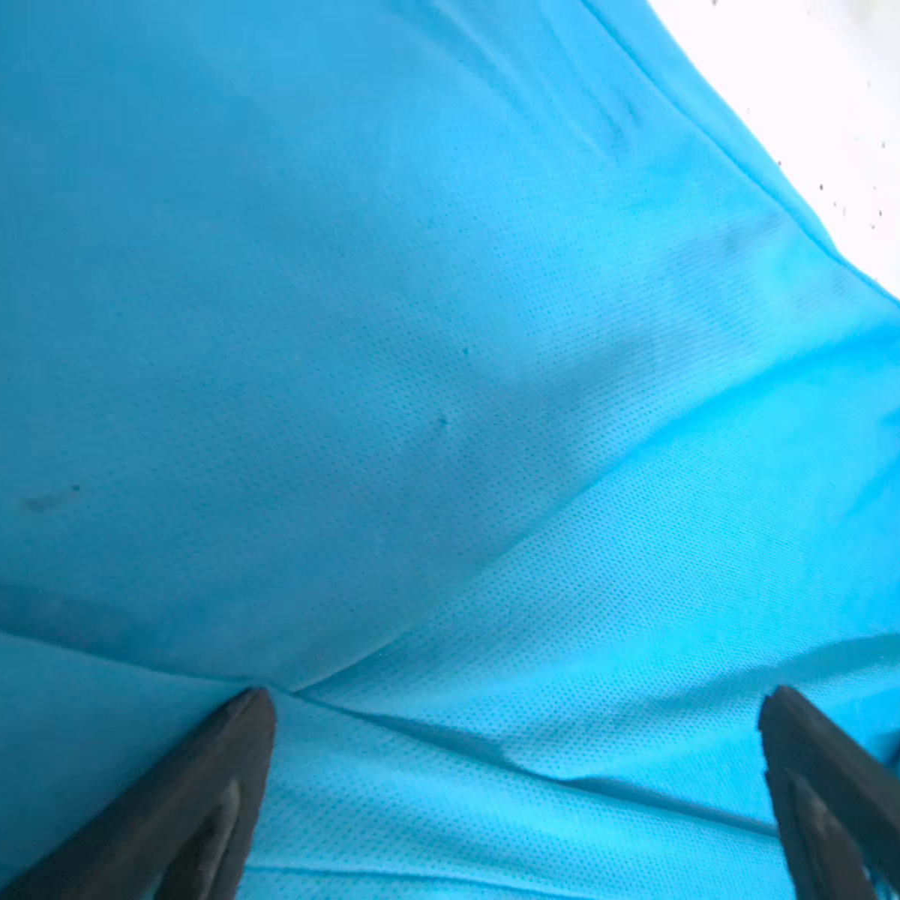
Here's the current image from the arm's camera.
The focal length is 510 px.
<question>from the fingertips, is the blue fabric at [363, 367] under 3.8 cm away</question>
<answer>no</answer>
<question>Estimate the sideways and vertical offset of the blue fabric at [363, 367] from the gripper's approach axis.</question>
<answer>left: 3.1 cm, up: 5.2 cm</answer>
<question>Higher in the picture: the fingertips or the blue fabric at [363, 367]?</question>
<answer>the blue fabric at [363, 367]</answer>
